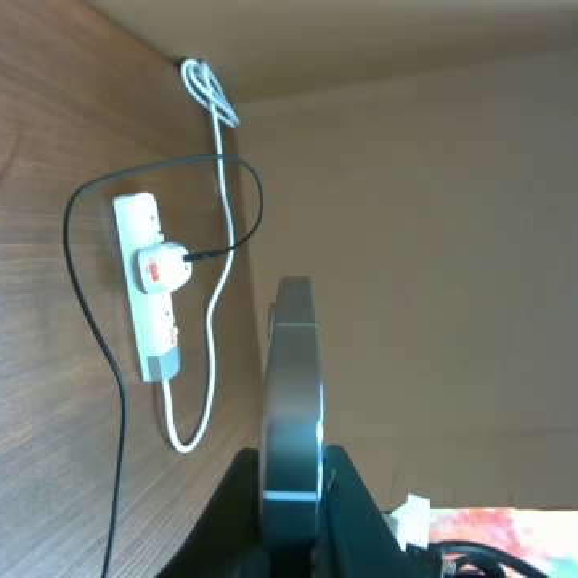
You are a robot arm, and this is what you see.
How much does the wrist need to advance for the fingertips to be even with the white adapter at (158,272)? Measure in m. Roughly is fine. 0.41
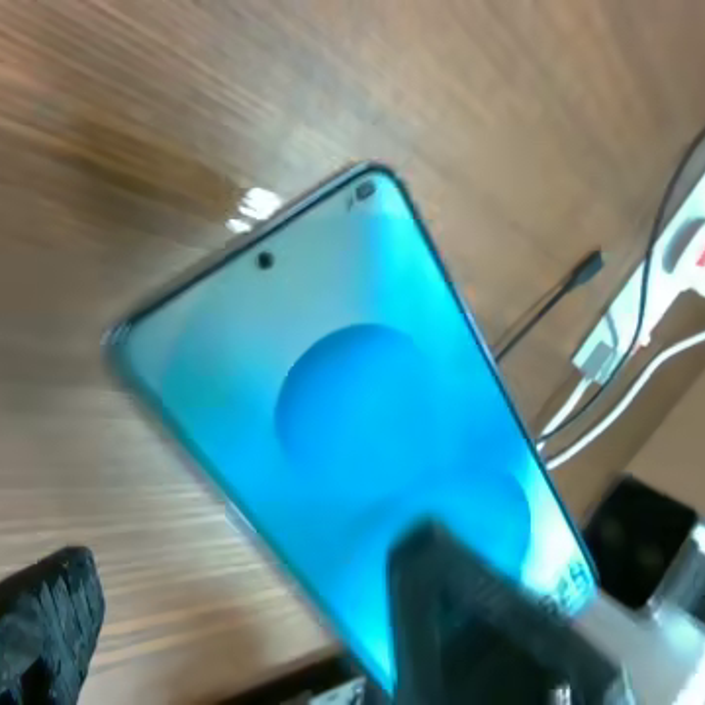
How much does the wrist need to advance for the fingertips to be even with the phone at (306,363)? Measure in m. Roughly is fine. 0.05
